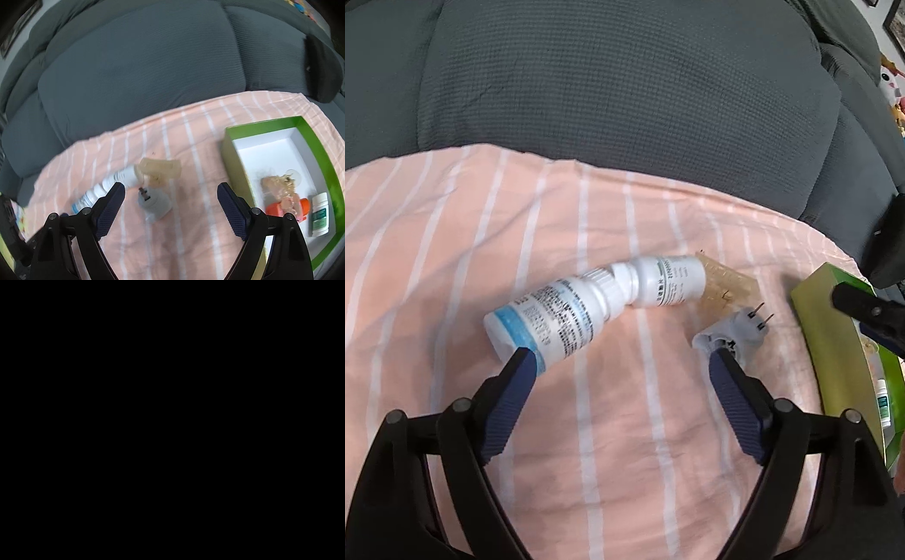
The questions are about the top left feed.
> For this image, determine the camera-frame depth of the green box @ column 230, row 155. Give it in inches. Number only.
7
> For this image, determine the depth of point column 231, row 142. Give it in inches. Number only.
7
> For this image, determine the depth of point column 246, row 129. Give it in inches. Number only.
7
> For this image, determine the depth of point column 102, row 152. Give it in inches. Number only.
13
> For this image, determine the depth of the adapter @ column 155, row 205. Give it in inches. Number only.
7
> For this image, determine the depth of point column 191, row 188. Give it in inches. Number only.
8
